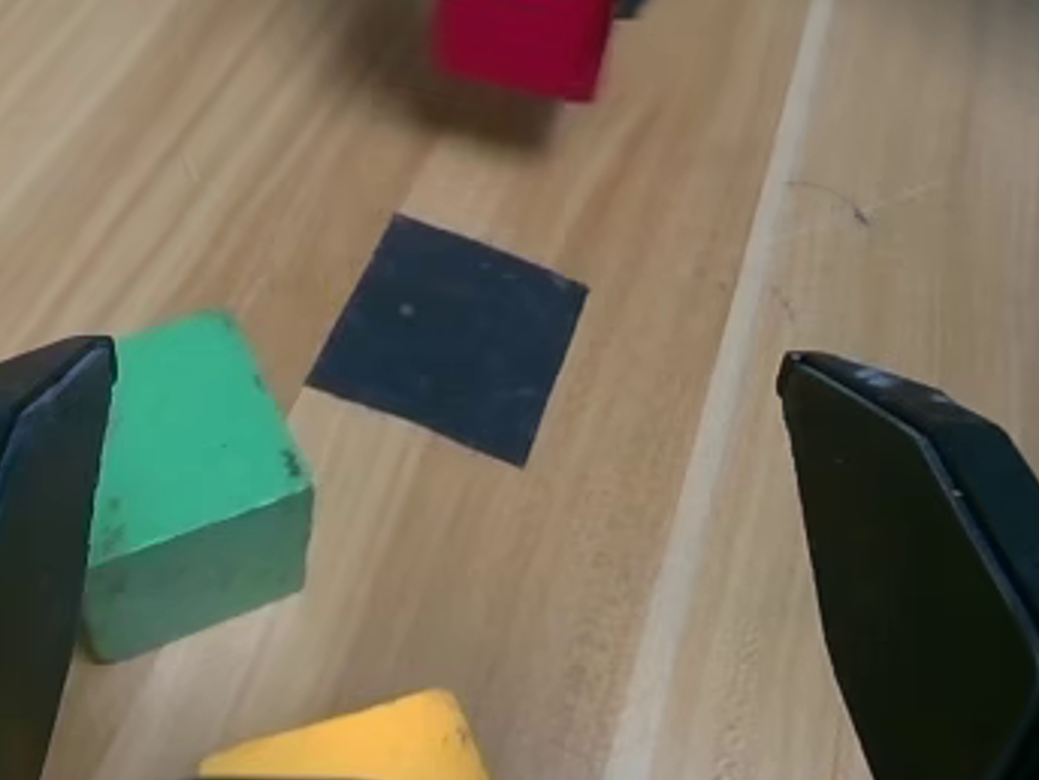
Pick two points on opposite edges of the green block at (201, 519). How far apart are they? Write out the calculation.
True size: about 5.6 cm
Opposite edges: (190, 633), (223, 314)
Apparent size = sqrt((223 - 190)^2 + (633 - 314)^2) = 321 px
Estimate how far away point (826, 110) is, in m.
0.319
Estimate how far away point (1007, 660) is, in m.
0.081
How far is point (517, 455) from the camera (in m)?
0.244
